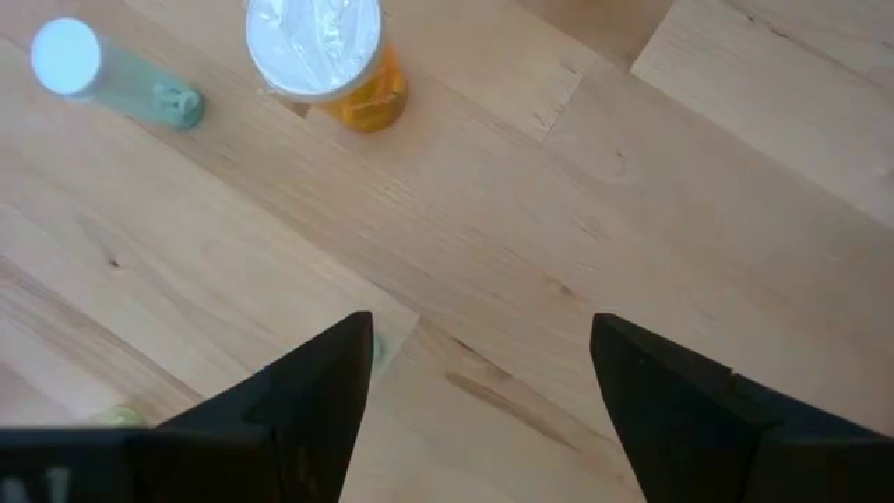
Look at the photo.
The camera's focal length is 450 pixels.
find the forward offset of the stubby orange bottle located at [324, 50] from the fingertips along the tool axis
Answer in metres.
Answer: 0.059 m.
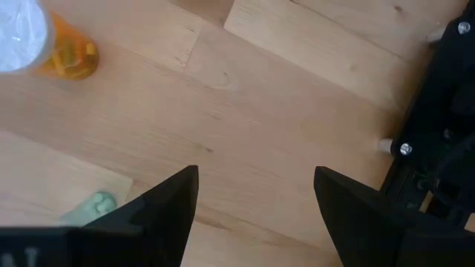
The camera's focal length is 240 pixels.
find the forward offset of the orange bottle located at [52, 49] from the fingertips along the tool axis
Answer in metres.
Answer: 0.037 m.
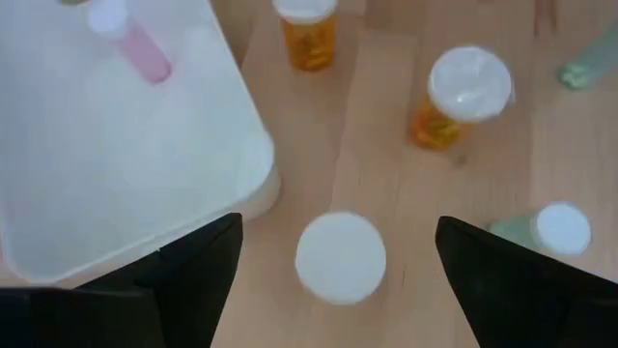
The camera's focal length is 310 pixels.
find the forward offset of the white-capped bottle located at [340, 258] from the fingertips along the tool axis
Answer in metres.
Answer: 0.035 m.
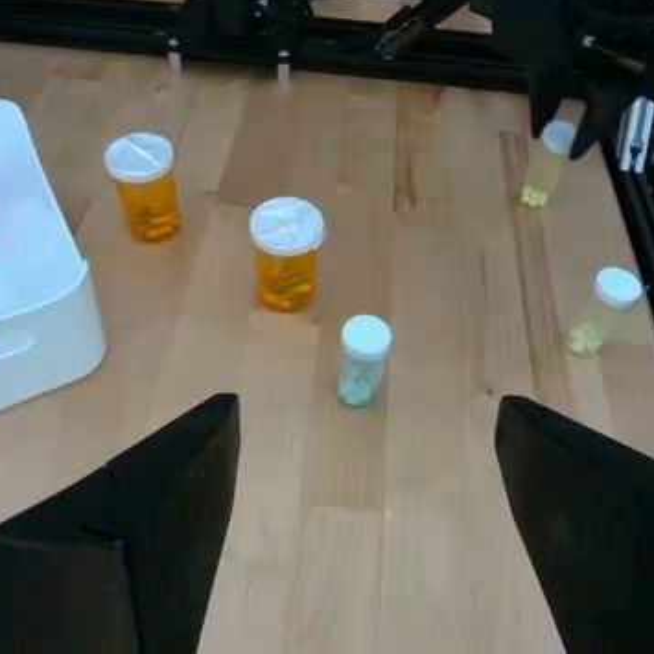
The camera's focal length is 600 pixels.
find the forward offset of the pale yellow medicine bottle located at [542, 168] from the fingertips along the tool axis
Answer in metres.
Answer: 0.387 m.
